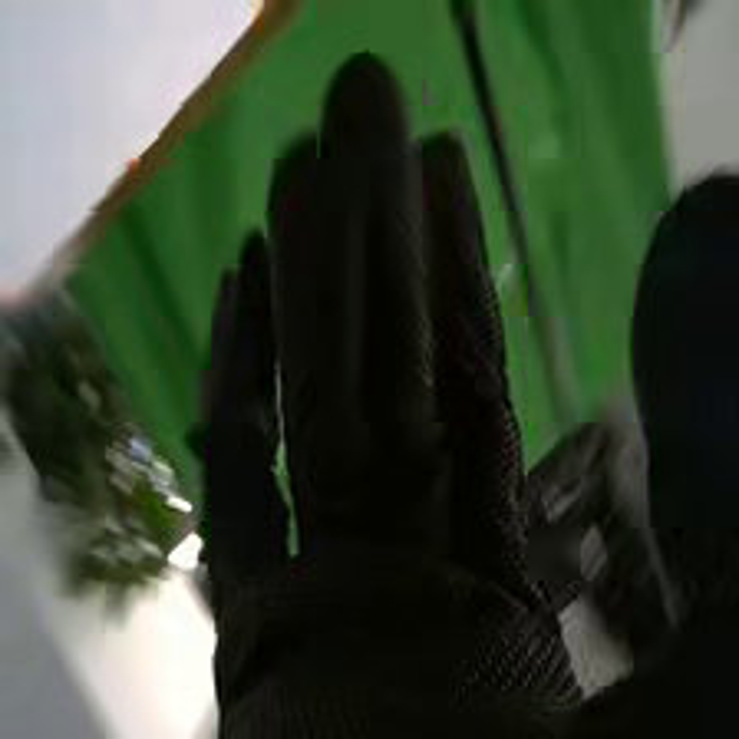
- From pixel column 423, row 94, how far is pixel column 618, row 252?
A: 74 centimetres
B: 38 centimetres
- A
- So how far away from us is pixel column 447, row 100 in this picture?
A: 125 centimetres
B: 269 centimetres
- A
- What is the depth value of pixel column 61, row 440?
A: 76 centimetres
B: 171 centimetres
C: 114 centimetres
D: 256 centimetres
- D
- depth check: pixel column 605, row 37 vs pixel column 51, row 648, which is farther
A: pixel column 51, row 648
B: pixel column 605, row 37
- A
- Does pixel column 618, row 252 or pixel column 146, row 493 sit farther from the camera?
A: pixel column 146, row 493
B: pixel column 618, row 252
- A
